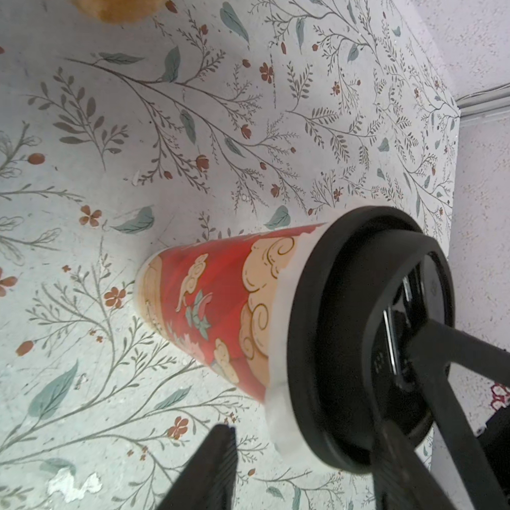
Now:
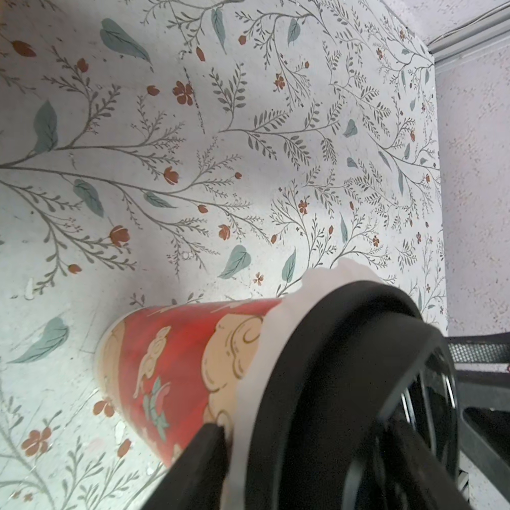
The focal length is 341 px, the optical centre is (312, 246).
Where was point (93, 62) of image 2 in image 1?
[211, 29]
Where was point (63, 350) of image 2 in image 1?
[147, 234]
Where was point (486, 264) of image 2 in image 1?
[484, 302]
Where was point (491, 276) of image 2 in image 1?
[486, 314]
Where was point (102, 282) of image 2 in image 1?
[183, 193]
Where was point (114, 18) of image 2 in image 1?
[231, 3]
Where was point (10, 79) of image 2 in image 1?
[159, 24]
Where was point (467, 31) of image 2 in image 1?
[492, 95]
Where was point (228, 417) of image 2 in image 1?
moved
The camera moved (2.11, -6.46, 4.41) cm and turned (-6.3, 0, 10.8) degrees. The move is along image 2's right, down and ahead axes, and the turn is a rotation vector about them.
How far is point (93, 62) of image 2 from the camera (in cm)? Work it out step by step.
Same point in image 1: (211, 29)
Lens distortion: small, but non-square pixels can throw off triangulation
Depth by eye ~ 19.8 cm
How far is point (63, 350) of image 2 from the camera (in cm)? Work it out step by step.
Same point in image 1: (147, 234)
Lens distortion: small, but non-square pixels can throw off triangulation
Depth by eye ~ 18.2 cm
